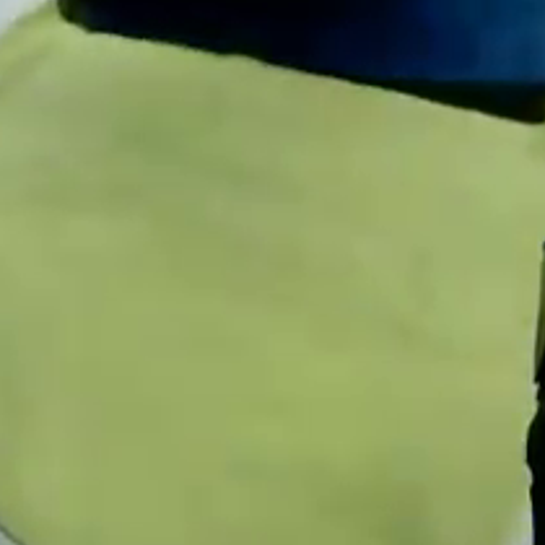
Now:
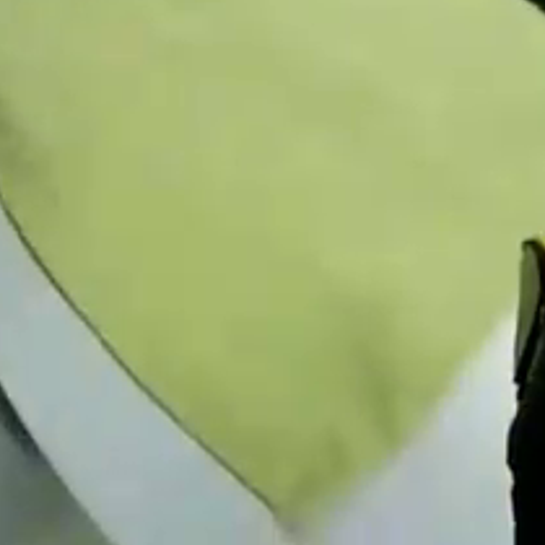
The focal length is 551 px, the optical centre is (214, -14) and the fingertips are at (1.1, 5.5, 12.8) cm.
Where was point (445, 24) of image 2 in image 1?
[379, 165]
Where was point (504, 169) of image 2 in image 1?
[487, 304]
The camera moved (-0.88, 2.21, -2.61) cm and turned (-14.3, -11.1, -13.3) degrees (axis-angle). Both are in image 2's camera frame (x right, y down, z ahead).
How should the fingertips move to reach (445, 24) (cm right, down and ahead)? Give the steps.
Same point in image 1: (379, 165)
Lens distortion: too large to triangulate
Estimated depth ≈ 23.2 cm
Right of the camera ≈ 10.4 cm
Down from the camera ≈ 1.7 cm
Offset = (right, down, depth) − fingertips = (10.4, 1.7, 23.2) − (1.1, 5.5, 12.8) = (9.3, -3.8, 10.4) cm
If I closed now, would that point be between the fingertips? no
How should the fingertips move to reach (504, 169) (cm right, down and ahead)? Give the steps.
Same point in image 1: (487, 304)
Lens distortion: too large to triangulate
Estimated depth ≈ 17.6 cm
Right of the camera ≈ 10.8 cm
Down from the camera ≈ 6.8 cm
Offset = (right, down, depth) − fingertips = (10.8, 6.8, 17.6) − (1.1, 5.5, 12.8) = (9.7, 1.3, 4.8) cm
If I closed now, would that point be between the fingertips? no
